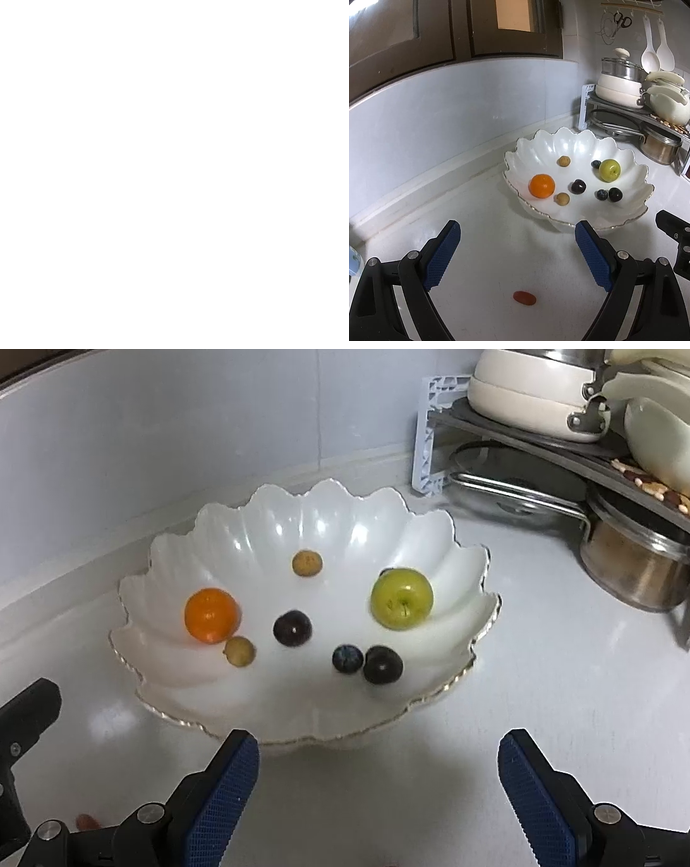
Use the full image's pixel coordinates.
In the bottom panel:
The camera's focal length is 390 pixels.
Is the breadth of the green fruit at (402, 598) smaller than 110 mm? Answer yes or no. Yes.
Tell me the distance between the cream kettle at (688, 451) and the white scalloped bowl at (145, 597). The 3D distance between the cream kettle at (688, 451) and the white scalloped bowl at (145, 597) comes to 484 mm.
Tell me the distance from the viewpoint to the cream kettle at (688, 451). Measured from the camera, the cream kettle at (688, 451) is 244 mm away.
